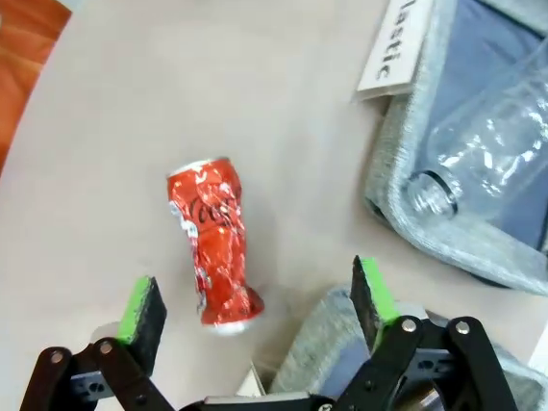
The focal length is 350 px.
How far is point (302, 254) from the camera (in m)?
0.280
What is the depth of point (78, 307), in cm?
29.6
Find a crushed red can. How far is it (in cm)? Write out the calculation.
Pixel: (205, 190)
Edges: (199, 162), (231, 333)
Size in the image = sqrt((231 - 199)^2 + (333 - 162)^2) = 174 px
Actual size ≈ 12.5 cm
Distance from the camera = focal length * actual size / size in the image = 350 * 12.5 / 174 = 25.1 cm
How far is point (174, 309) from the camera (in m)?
0.287
